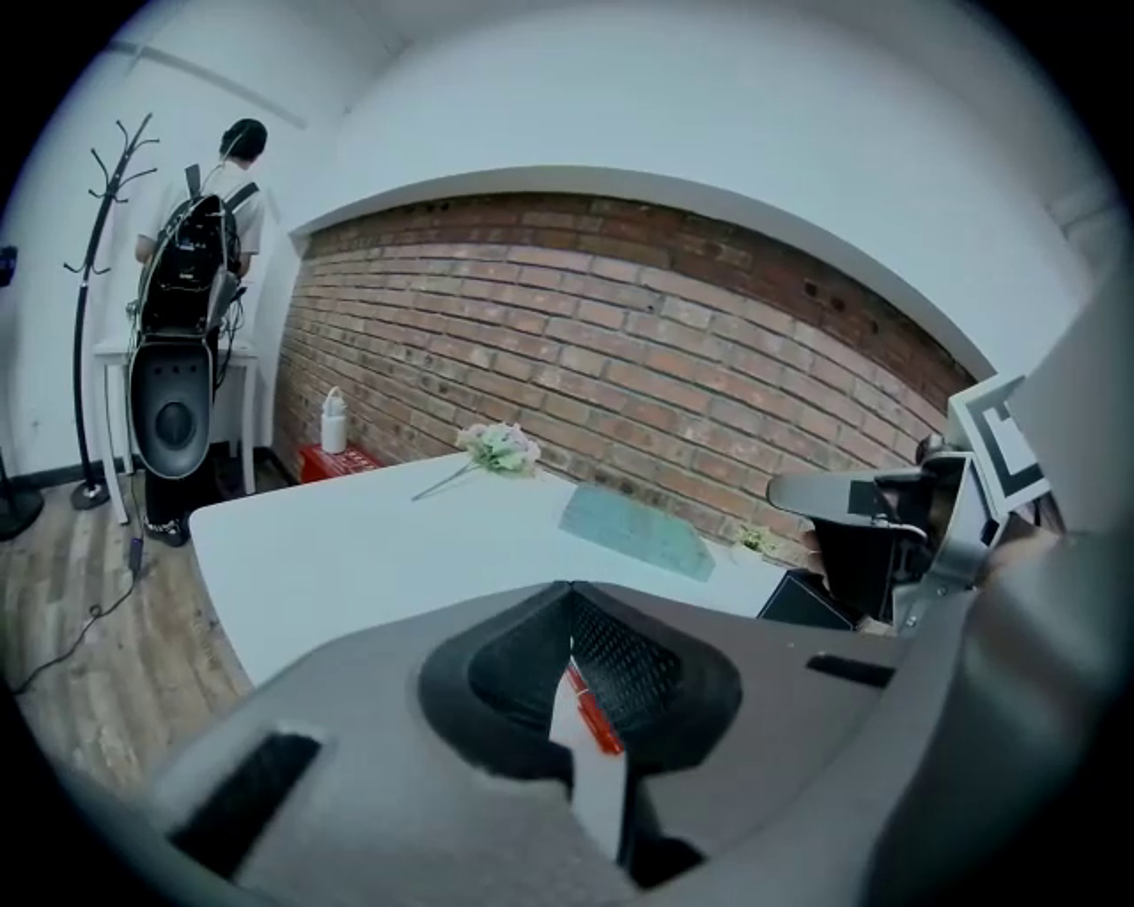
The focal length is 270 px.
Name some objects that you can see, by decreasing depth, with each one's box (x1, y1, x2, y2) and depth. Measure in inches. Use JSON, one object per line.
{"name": "white bottle", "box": [321, 386, 347, 454], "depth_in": 27.9}
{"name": "white flower bouquet", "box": [411, 423, 540, 501], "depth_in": 20.2}
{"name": "green rectangular mat", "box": [560, 485, 714, 581], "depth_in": 16.0}

